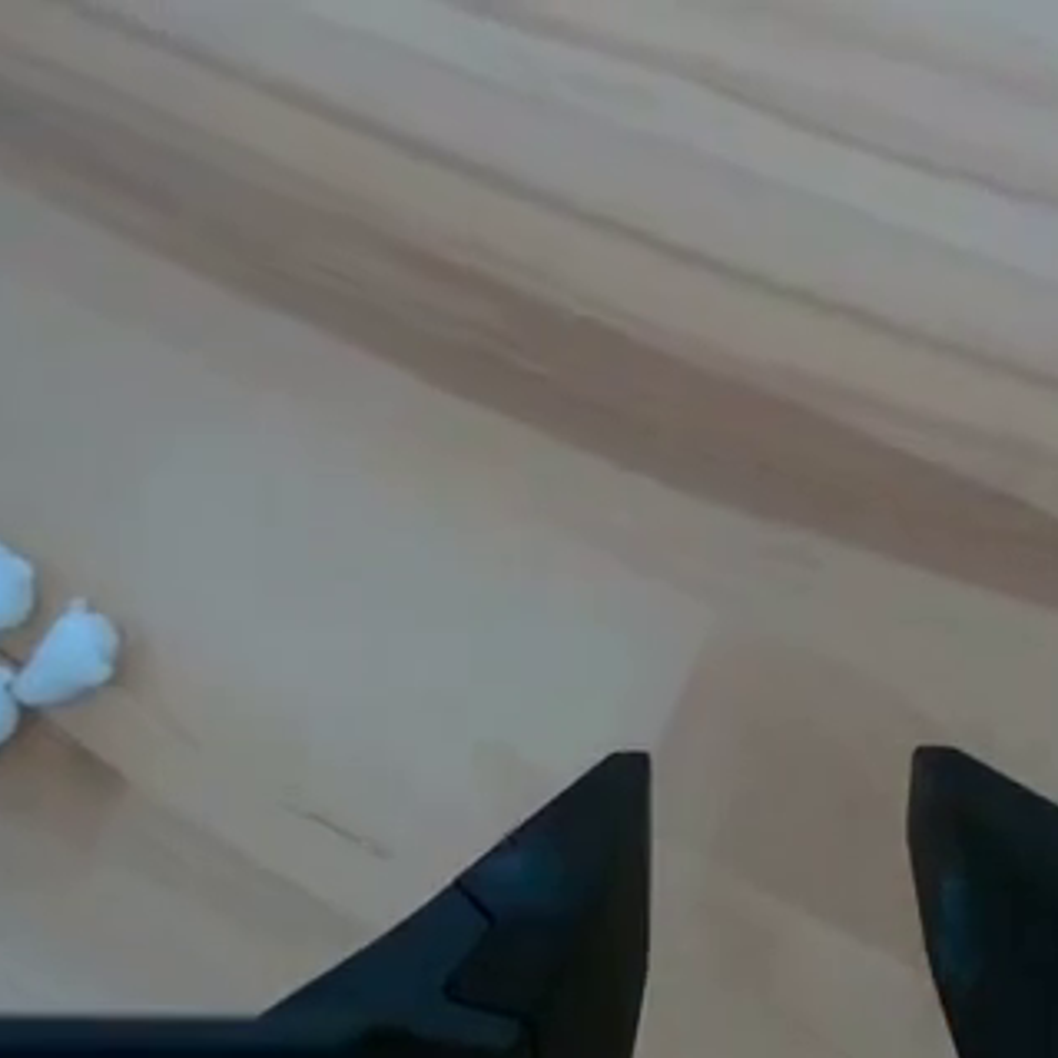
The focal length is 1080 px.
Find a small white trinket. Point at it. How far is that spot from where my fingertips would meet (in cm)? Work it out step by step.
Where the fingertips would meet: at (794, 785), depth ≈ 10.9 cm
Small white trinket: at (77, 648), depth ≈ 23.7 cm
Ahead = object depth − fingertip depth = 23.7 − 10.9 = 12.8 cm
Right of the fingertips ≈ -14.6 cm
Down from the fingertips ≈ -0.8 cm
Distance = √(ahead² + right² + down²) = √(12.8² + (-14.6)² + (-0.8)²) = 19.4 cm
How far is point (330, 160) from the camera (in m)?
0.261
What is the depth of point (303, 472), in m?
0.246
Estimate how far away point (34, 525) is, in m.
0.256
